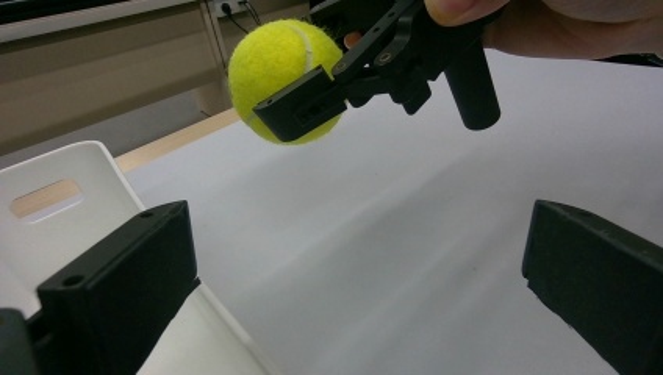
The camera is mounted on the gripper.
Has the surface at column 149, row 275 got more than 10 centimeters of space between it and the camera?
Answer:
no
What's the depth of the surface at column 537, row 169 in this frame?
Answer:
32.1 centimeters
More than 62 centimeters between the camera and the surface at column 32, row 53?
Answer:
yes
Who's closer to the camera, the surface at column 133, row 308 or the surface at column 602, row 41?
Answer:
the surface at column 133, row 308
